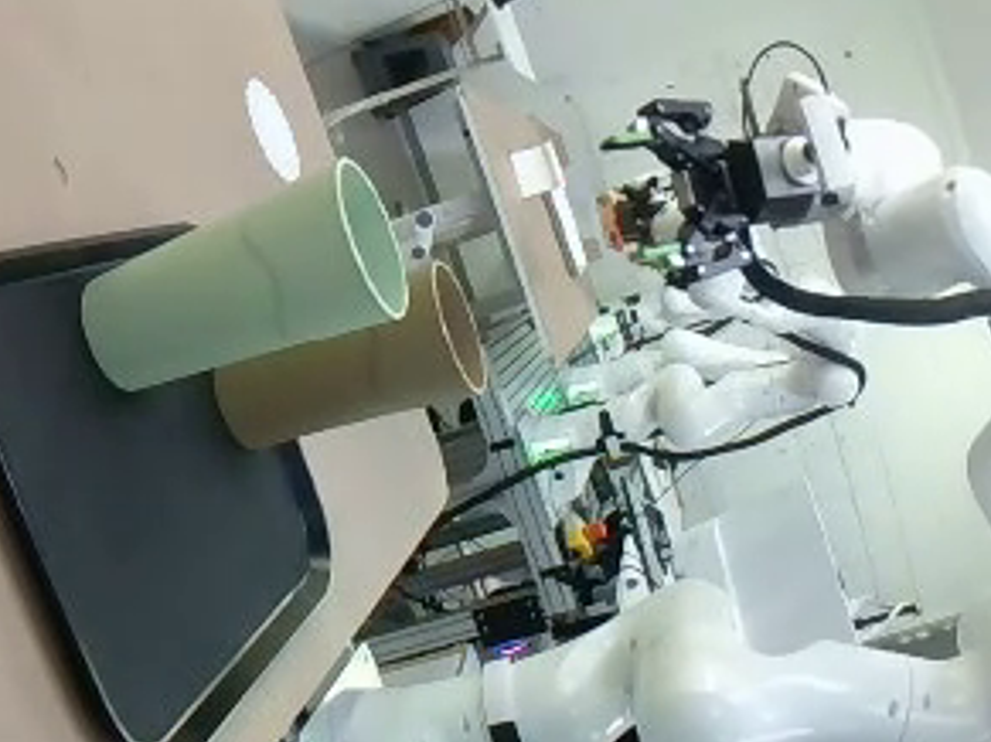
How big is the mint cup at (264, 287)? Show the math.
True size ≈ 17.1 cm
Edge pixels: (100, 363), (391, 229)
Apparent size = √((391 − 100)² + (363 − 229)²) = 320 px
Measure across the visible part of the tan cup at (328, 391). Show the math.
True size ≈ 16.8 cm
Edge pixels: (235, 438), (473, 320)
Apparent size = √((473 − 235)² + (438 − 320)²) = 266 px
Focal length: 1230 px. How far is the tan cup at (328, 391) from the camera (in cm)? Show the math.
Depth = focal length × true size / apparent size = 1230 × 16.8 / 266 = 77.7 cm
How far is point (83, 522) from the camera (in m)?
0.580
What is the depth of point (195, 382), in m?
0.742
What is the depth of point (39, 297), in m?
0.593
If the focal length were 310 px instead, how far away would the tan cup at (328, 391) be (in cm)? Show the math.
Depth = focal length × true size / apparent size = 310 × 16.8 / 266 = 19.6 cm
